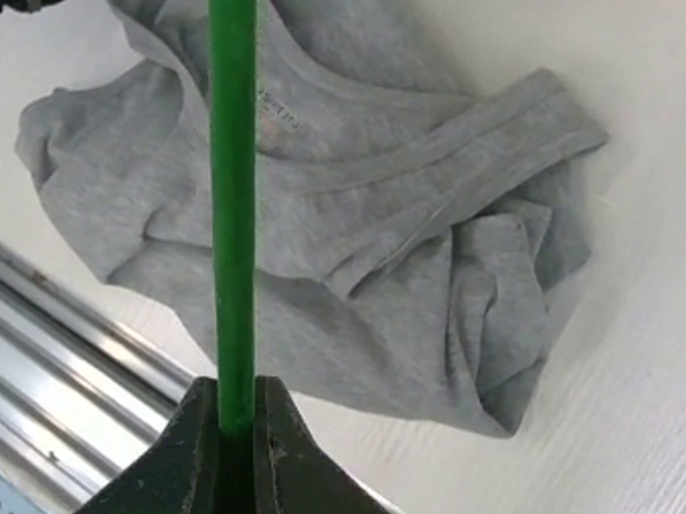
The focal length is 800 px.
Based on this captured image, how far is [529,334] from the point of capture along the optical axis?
0.35m

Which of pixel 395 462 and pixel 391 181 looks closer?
pixel 391 181

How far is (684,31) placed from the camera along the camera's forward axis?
0.38 metres

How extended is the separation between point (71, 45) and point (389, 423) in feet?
0.95

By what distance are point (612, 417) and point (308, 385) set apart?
0.14m

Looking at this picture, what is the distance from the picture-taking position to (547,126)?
0.36 m

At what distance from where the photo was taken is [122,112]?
38.6 centimetres

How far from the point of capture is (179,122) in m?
0.37

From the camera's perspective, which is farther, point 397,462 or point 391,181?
point 397,462

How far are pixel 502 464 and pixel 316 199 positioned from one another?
0.15m

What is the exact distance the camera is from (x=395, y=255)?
0.33 m

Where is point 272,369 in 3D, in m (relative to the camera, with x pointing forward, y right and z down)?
(0.384, -0.035, 0.055)

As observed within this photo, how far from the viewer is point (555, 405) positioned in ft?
1.23

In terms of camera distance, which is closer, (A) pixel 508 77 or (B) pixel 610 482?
(B) pixel 610 482

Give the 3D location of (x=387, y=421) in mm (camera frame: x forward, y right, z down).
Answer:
(394, 21, 82)

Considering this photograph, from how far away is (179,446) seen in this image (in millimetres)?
102

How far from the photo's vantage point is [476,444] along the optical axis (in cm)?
38.3

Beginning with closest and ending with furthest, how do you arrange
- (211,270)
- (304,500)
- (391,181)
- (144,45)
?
1. (304,500)
2. (391,181)
3. (211,270)
4. (144,45)

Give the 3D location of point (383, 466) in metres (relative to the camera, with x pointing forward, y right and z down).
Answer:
(0.393, 0.019, 0.103)

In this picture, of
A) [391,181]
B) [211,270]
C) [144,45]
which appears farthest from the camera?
[144,45]

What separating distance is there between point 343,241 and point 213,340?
4.23 inches

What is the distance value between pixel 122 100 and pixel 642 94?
0.816 feet

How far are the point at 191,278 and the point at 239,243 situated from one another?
272 mm
